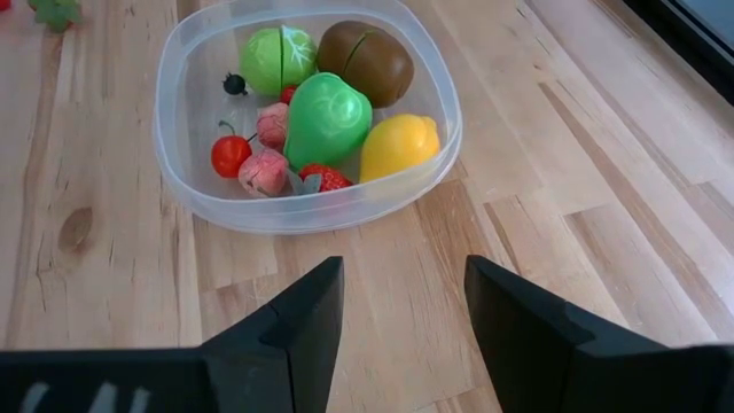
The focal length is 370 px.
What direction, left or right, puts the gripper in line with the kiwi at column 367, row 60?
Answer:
left
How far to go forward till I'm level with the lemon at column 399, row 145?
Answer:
about 0.117 m
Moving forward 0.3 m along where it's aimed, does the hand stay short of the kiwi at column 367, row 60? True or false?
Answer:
false
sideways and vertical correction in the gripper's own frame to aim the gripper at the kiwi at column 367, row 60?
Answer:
0.016 m left, 0.061 m up
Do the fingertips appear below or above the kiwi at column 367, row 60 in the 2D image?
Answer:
below
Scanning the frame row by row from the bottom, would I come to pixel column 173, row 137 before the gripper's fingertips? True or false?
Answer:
false
